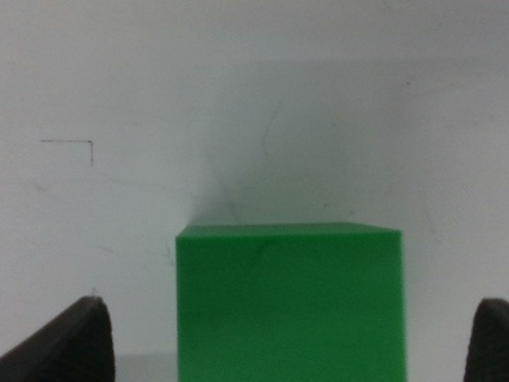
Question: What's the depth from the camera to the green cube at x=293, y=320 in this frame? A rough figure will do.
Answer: 13 cm

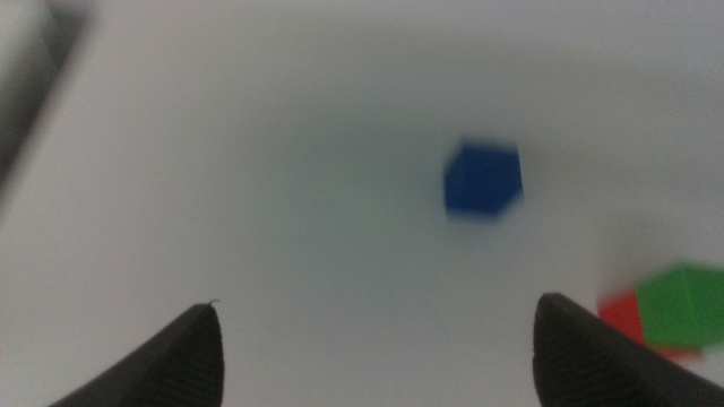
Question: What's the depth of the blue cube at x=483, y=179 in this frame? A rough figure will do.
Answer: 43 cm

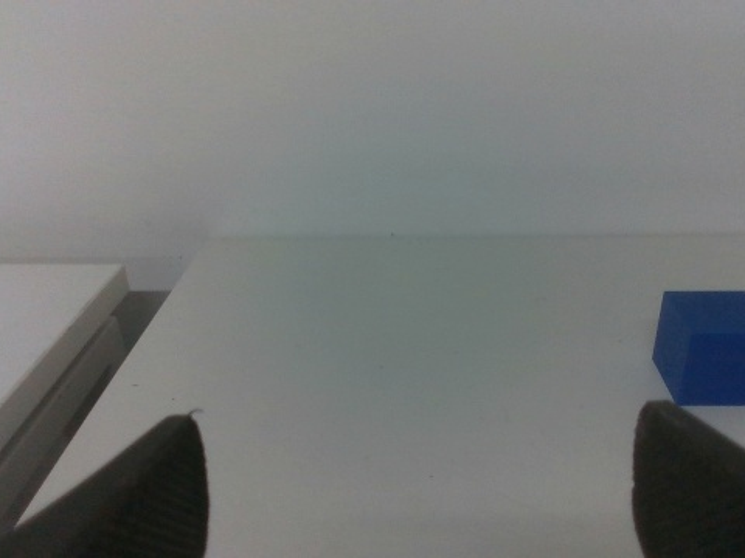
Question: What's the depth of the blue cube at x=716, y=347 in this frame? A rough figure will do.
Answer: 39 cm

